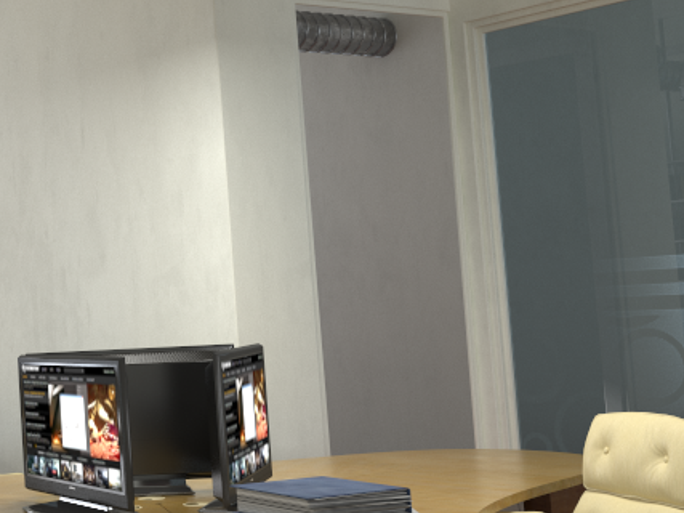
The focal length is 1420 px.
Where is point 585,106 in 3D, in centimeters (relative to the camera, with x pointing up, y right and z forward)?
(79, 120, 815)

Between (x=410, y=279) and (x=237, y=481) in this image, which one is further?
(x=410, y=279)

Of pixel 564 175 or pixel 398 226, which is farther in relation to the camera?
pixel 398 226

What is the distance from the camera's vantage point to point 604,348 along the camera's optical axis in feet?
26.7

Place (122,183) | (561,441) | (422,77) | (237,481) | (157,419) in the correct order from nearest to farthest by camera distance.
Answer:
(237,481)
(157,419)
(122,183)
(561,441)
(422,77)

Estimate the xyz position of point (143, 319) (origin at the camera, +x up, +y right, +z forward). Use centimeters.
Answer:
(-34, -102, 769)

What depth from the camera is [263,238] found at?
7.40 meters

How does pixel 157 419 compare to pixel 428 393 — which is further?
pixel 428 393

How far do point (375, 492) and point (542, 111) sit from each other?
482 centimetres

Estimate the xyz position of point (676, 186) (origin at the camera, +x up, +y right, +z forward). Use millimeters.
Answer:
(351, 1556, 7839)

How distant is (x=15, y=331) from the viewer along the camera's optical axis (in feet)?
27.9

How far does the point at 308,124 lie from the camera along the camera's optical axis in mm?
13303

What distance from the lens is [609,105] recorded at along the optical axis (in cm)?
806

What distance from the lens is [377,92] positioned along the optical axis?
12780mm

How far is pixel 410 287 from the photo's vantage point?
1261cm

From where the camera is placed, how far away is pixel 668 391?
25.9 ft

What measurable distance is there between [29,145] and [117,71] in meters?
0.90

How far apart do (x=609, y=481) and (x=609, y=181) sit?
3.01 metres

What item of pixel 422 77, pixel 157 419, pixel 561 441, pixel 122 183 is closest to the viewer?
pixel 157 419

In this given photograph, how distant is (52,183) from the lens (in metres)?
8.21

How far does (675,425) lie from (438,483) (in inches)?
38.7

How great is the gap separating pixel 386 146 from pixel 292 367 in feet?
18.0

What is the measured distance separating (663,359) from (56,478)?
3762 millimetres
